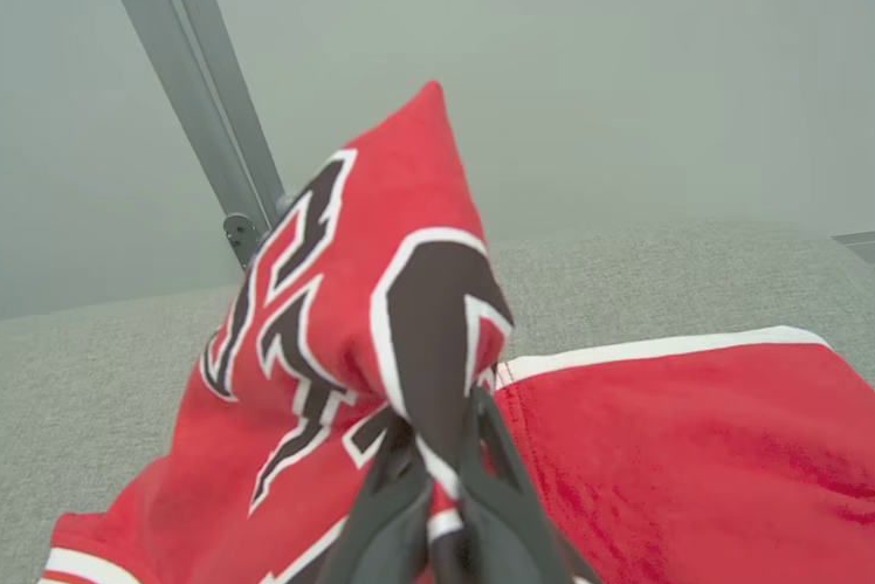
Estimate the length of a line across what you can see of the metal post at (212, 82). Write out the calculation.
True span ≈ 7.6 cm
Edge pixels: (170, 101), (240, 70)
Span in pixels = √((240 − 170)² + (101 − 70)²) = 77 px
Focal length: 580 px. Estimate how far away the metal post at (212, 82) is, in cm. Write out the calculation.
Distance = focal length × true span / span in pixels = 580 × 7.6 / 77 = 57.2 cm
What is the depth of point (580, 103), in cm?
59.1
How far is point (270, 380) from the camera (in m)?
0.12
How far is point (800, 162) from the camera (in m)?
0.66
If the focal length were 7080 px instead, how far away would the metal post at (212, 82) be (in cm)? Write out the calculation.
Distance = focal length × true span / span in pixels = 7080 × 7.6 / 77 = 698.8 cm
